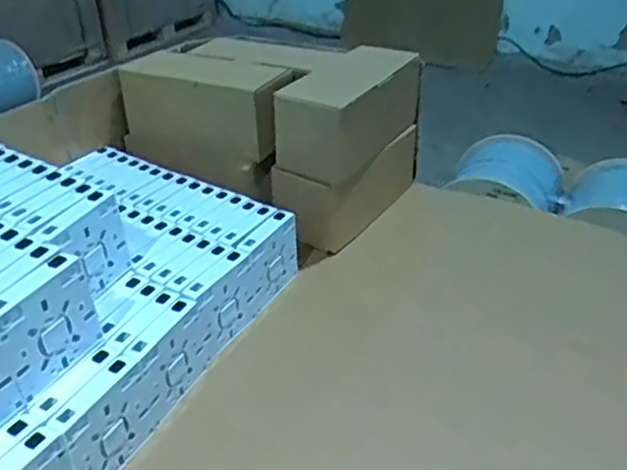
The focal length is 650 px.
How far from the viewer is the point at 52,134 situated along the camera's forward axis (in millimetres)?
813

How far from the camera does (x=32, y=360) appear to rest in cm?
50.0

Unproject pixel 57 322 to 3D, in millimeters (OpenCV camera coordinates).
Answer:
(-203, 69, 517)

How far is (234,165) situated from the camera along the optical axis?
2.722 feet

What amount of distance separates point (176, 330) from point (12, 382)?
0.496ft

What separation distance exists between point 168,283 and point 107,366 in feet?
0.38

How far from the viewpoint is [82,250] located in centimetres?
58.2

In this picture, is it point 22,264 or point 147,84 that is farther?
point 147,84

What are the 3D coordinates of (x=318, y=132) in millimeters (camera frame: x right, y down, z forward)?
(6, -116, 734)

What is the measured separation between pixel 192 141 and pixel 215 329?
0.942ft

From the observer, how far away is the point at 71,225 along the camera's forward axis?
1.872 ft

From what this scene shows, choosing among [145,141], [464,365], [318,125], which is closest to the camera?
[318,125]

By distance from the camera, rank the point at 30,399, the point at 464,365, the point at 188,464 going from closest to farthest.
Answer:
the point at 30,399 → the point at 188,464 → the point at 464,365

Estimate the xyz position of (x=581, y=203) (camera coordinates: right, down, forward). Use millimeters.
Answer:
(743, -88, 1814)

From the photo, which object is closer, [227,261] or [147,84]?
[227,261]

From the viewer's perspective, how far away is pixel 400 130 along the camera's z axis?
2.762ft

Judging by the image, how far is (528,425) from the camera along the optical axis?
0.75 m

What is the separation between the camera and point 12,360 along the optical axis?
482 mm

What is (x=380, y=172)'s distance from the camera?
0.86 m

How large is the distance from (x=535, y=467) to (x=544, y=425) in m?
0.22

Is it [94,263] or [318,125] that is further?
[318,125]

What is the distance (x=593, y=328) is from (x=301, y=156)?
0.52 m

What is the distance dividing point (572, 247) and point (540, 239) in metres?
0.06
